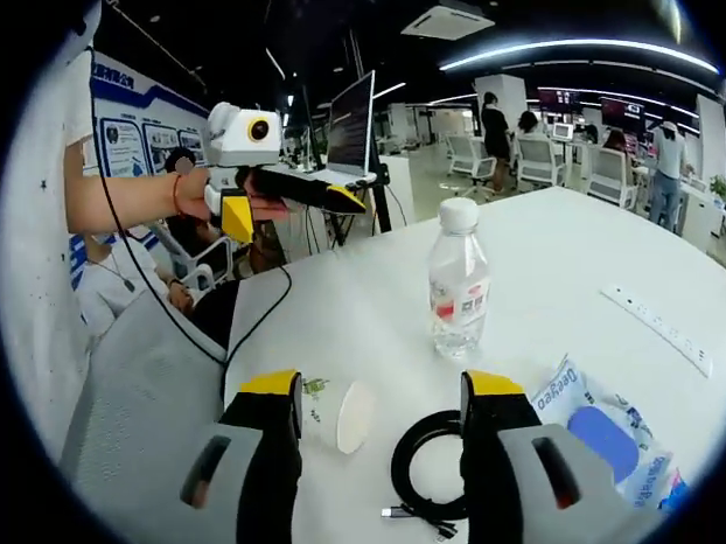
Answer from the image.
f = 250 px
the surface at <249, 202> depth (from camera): 17.2 centimetres
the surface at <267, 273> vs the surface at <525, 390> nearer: the surface at <525, 390>
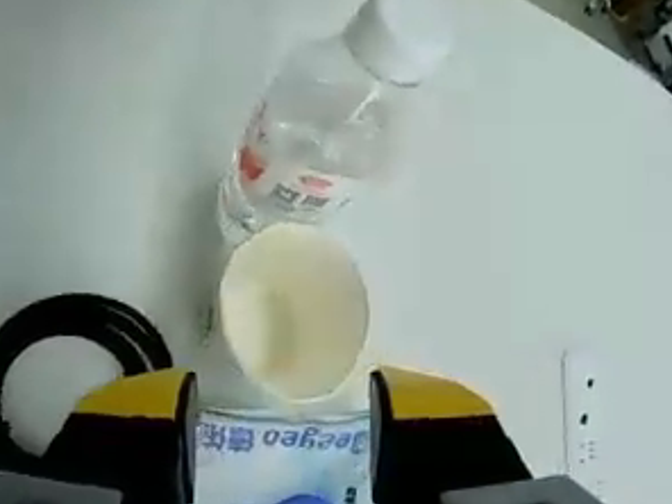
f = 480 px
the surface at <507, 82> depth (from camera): 45.5 centimetres
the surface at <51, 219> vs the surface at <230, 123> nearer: the surface at <51, 219>
